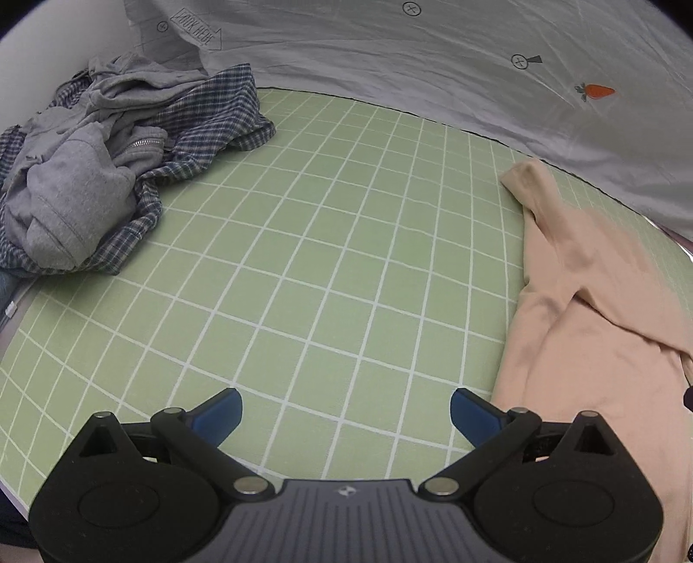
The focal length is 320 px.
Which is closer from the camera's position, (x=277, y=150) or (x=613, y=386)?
(x=613, y=386)

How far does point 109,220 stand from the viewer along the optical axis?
0.214m

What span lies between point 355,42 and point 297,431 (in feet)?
1.889

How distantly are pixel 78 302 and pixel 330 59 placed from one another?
52.6 cm

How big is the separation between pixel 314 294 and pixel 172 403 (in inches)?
5.24

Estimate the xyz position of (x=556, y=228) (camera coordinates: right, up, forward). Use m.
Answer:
(0.223, 0.093, 0.282)

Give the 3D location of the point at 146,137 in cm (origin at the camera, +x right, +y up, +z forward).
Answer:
(-21.2, 19.0, 25.6)

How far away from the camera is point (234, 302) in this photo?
237mm

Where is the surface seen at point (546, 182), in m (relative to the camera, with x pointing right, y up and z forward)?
(0.218, 0.145, 0.281)

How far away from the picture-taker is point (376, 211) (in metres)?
0.302

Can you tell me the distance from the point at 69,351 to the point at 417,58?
0.608 metres

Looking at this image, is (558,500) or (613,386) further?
(613,386)

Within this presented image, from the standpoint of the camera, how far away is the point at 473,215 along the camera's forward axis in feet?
1.047

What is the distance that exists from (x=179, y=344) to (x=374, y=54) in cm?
52.9

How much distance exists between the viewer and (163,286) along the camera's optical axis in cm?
23.8

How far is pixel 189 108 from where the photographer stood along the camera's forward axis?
11.63 inches

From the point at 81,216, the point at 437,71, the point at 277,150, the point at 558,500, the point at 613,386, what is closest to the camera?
the point at 558,500

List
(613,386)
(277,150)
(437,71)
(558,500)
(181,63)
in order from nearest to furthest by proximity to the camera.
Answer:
(558,500), (613,386), (277,150), (437,71), (181,63)

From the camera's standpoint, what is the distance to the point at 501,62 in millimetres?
348

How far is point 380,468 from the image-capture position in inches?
7.35

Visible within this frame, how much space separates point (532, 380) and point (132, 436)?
0.856 ft

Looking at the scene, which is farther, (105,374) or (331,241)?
(331,241)

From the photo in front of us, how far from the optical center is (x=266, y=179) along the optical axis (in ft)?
1.032
